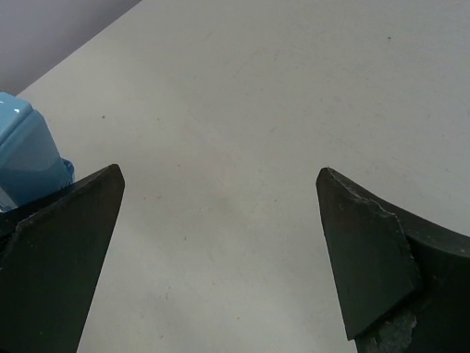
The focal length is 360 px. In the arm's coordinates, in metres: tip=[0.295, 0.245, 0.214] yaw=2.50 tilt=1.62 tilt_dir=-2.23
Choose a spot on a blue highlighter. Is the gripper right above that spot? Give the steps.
Blue highlighter: at (3, 146)
Where the gripper would land: (310, 312)
Offset right in the image ≈ -0.031 m
Offset up in the image ≈ -0.029 m (as if seen from straight overhead; perspective puts the point's pixel above the landing spot)
Image right, in the arm's axes = (cos(yaw), sin(yaw)) = (cos(2.50), sin(2.50)) = (-0.801, 0.598)
Image up, in the arm's axes = (-sin(yaw), cos(yaw)) = (-0.598, -0.801)
Move = offset right · image right + offset up · image up = -0.031 · (-0.801, 0.598) + (-0.029) · (-0.598, -0.801) = (0.042, 0.005) m
Goal = tip + move = (0.295, 0.245) + (0.042, 0.005) = (0.337, 0.250) m
Length of the move = √(0.042² + 0.005²) = 0.042 m
Lined up (within 0.02 m)? 0.042 ≥ 0.02, so no
